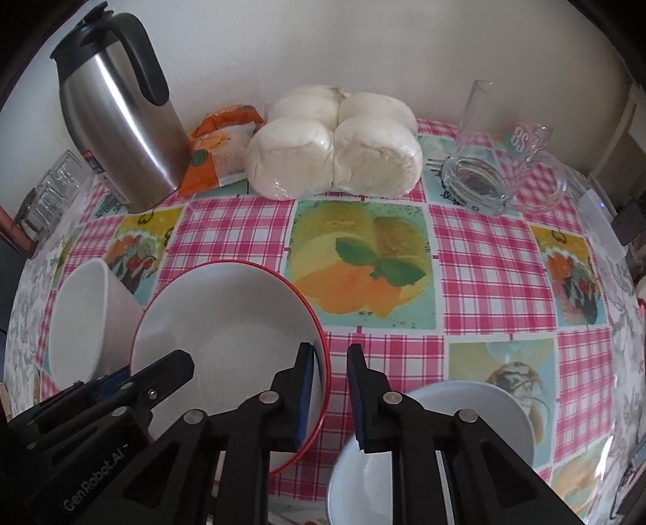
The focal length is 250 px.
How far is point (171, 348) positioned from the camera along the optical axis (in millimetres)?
127

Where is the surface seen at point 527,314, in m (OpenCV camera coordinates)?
(0.166, 0.025, 0.156)

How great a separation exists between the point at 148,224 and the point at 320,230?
0.203 metres

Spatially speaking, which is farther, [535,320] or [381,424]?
[535,320]

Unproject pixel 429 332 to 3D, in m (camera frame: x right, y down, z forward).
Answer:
(0.071, 0.033, 0.159)

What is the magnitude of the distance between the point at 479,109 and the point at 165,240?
311mm

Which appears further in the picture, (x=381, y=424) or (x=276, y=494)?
(x=276, y=494)

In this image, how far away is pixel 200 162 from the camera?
199 millimetres

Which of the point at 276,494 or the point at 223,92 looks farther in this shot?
the point at 223,92

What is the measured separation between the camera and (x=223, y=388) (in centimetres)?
14.5

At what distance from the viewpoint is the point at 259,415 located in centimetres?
6.8

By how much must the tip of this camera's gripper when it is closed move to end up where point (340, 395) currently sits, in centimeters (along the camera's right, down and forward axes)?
(0.7, 3.4, 1.9)

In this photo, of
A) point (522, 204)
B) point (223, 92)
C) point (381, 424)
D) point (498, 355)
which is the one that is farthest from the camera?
point (223, 92)

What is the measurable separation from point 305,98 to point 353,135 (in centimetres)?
7.6

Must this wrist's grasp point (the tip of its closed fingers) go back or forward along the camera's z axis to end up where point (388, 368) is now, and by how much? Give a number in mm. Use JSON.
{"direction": "forward", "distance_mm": 24}

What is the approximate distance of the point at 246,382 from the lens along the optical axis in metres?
0.146

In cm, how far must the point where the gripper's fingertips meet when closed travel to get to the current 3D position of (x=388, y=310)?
5.9

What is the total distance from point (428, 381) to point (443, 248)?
0.104 m

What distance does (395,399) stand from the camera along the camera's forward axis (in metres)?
0.074

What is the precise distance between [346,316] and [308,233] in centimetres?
7.5

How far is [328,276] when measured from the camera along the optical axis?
0.593 ft

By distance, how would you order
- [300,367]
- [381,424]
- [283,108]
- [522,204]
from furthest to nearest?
[522,204] > [283,108] > [300,367] > [381,424]

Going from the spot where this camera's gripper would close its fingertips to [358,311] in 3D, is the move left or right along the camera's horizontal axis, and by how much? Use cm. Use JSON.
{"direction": "right", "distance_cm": 2.0}

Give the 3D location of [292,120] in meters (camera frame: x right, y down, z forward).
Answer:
(-0.027, -0.126, 0.159)

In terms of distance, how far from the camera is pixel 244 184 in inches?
9.07

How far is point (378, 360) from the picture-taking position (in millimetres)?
156

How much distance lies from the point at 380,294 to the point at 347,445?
107mm
